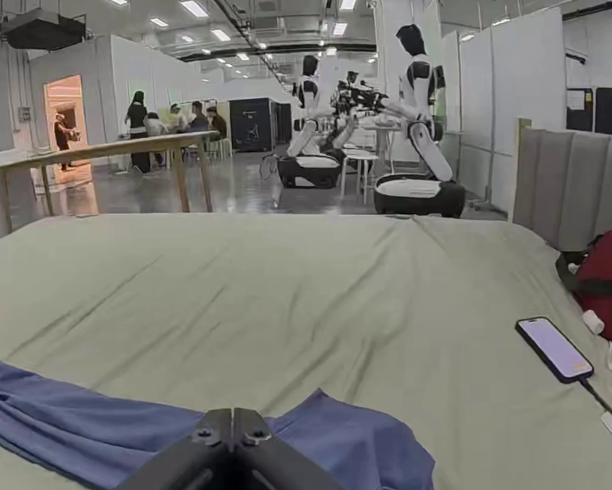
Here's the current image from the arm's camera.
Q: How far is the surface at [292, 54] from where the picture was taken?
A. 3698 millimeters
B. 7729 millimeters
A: B. 7729 millimeters
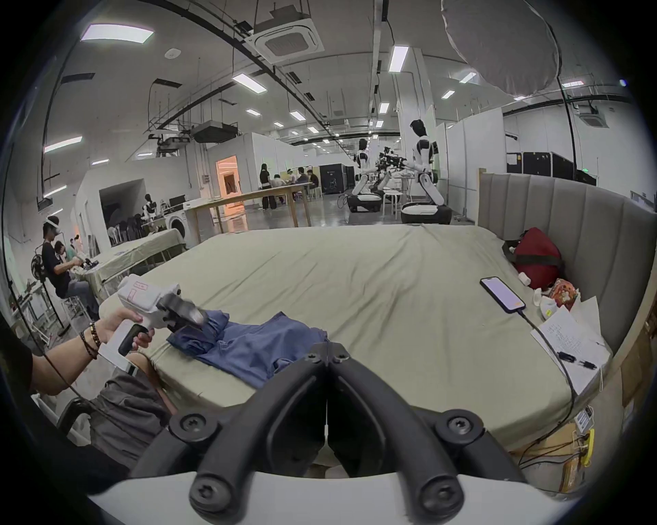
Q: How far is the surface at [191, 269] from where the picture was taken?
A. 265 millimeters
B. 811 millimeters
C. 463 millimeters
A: B. 811 millimeters
